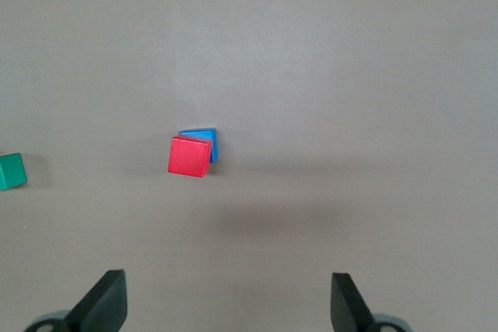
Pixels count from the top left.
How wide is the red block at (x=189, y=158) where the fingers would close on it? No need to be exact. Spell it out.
Two inches
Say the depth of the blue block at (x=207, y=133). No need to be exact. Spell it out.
Twenty inches
